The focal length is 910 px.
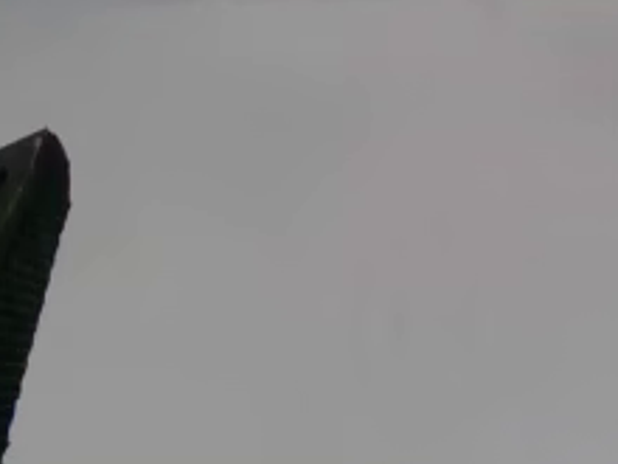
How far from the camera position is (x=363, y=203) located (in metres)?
0.339

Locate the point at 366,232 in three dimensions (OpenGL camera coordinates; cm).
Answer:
(2.1, 0.0, -32.8)

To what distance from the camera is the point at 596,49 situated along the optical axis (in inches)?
16.20

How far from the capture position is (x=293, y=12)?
447 millimetres

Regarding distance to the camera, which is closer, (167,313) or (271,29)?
(167,313)

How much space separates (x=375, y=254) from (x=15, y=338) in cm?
22.6

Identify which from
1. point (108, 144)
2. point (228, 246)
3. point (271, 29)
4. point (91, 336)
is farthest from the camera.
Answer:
point (271, 29)

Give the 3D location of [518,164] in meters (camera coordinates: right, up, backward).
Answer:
(0.082, 0.026, -0.352)

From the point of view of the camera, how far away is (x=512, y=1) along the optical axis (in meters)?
0.447

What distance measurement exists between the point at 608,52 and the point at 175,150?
0.201 meters

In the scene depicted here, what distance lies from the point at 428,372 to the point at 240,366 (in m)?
0.058

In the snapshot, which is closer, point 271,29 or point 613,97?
point 613,97

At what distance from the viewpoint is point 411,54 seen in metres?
0.413

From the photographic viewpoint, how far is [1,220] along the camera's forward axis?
0.099 metres

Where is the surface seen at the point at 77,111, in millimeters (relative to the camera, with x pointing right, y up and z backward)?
(-99, 52, -392)

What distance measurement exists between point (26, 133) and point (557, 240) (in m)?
0.221

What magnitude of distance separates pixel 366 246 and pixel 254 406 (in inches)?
3.05

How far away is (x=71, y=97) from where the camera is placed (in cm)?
40.2

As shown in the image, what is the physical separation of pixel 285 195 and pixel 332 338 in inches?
2.89

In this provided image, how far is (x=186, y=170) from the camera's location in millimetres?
358

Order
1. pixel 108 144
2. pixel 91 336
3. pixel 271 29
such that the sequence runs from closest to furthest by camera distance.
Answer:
pixel 91 336 < pixel 108 144 < pixel 271 29

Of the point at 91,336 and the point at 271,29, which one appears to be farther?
the point at 271,29

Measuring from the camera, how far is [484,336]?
0.289m
